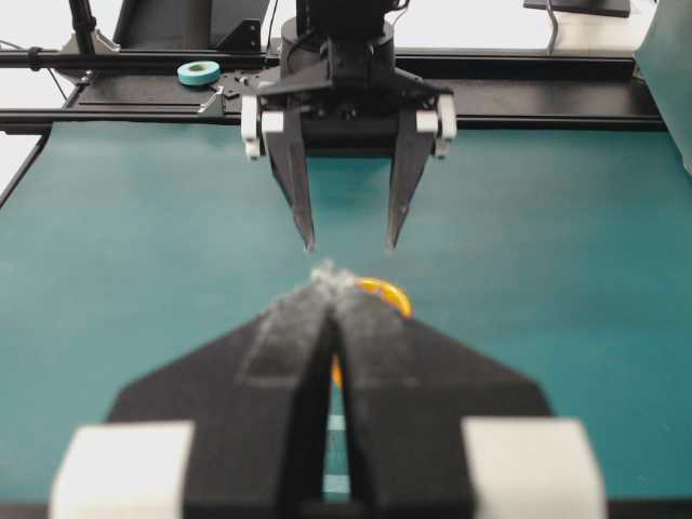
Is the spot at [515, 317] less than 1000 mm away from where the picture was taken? Yes.
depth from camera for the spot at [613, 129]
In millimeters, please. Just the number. 742
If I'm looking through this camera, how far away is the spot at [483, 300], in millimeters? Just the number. 515
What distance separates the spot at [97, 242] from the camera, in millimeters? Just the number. 559
